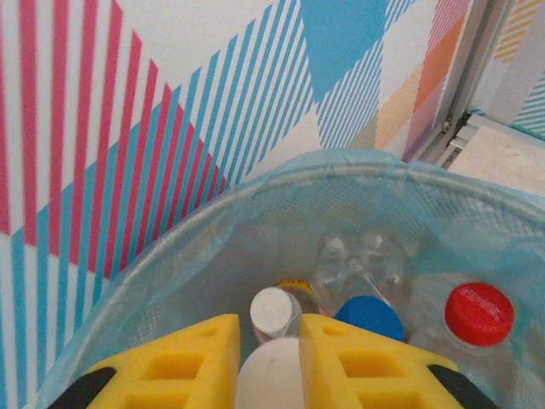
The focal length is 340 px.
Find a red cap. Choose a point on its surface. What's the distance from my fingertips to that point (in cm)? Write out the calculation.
Where the fingertips would meet: at (270, 332), depth ≈ 9.3 cm
Red cap: at (479, 314), depth ≈ 16.9 cm
Forward = object depth - fingertip depth = 16.9 - 9.3 = 7.6 cm
Right of the fingertips ≈ 10.8 cm
Down from the fingertips ≈ 2.1 cm
Distance = √(forward² + right² + down²) = √(7.6² + 10.8² + 2.1²) = 13.4 cm
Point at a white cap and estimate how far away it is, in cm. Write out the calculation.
Location: (275, 308)
Opposite edges: (252, 301), (293, 321)
Size in pixels = √((293 - 252)² + (321 - 301)²) = 46 px
True size ≈ 3.0 cm
Distance = focal length × true size / size in pixels = 340 × 3.0 / 46 = 22.2 cm
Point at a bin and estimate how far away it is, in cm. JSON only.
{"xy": [252, 239], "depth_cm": 21.5}
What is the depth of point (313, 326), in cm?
8.0
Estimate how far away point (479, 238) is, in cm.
15.9
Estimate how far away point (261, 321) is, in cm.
21.6
